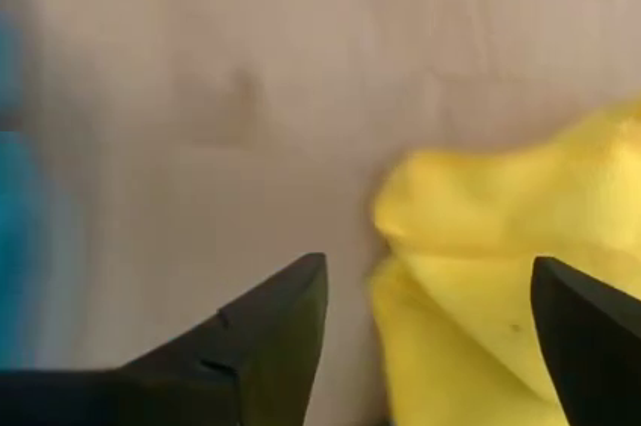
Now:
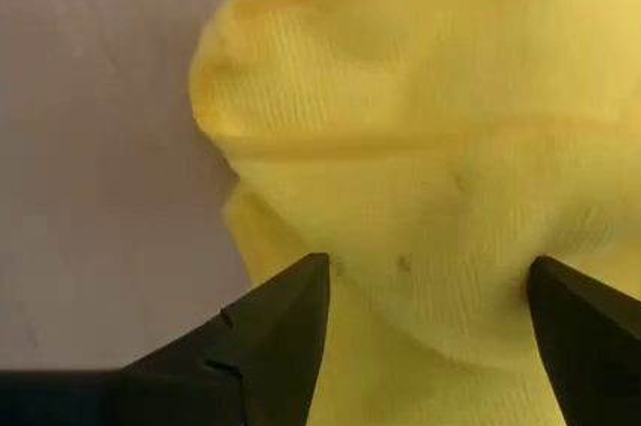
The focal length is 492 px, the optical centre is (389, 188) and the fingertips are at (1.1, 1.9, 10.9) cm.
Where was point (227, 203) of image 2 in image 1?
[377, 276]
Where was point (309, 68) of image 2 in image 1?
[450, 202]
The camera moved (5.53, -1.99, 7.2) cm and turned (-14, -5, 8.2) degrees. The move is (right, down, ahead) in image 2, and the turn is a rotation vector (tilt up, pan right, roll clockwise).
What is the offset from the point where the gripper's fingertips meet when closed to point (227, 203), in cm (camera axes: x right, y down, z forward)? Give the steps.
Match in image 1: (377, 276)
Lens distortion: small
With the camera's turn undone = (377, 276) rotated by (14, 5, -8.2) degrees = (424, 153)
Shift in x = 424 - 227 = 197 px
Pixels from centre = 424 - 389 = 35 px
Depth = (focal length * move right - pixels from centre * move ahead) / shift = (492 * 5.53 - 35 * 7.2) / 197 = (2720.76 - 252) / 197 = 2468.76 / 197 = 12.5 cm
Right of the camera = (x - centre x) * depth / focal length = (227 - 389) * 12.5 / 492 = -4.1 cm
Down from the camera = (y - centre y) * depth / focal length = (203 - 188) * 12.5 / 492 = 0.4 cm
From the fingertips = (right, down, depth) - fingertips = (-4.1, 0.4, 12.5) - (1.1, 1.9, 10.9) = (-5.2, -1.5, 1.6) cm
Between the fingers? no
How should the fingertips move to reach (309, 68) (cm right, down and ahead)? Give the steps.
Match in image 1: (450, 202)
Lens distortion: small
With the camera's turn undone = (450, 202) rotated by (14, 5, -8.2) degrees = (489, 67)
Shift in x = 489 - 309 = 180 px
Pixels from centre = 489 - 389 = 100 px
Depth = (focal length * move right - pixels from centre * move ahead) / shift = (492 * 5.53 - 100 * 7.2) / 180 = (2720.76 - 720) / 180 = 2000.76 / 180 = 11.1 cm
Right of the camera = (x - centre x) * depth / focal length = (309 - 389) * 11.1 / 492 = -1.8 cm
Down from the camera = (y - centre y) * depth / focal length = (68 - 188) * 11.1 / 492 = -2.7 cm
From the fingertips = (right, down, depth) - fingertips = (-1.8, -2.7, 11.1) - (1.1, 1.9, 10.9) = (-2.9, -4.6, 0.2) cm
Between the fingers? no
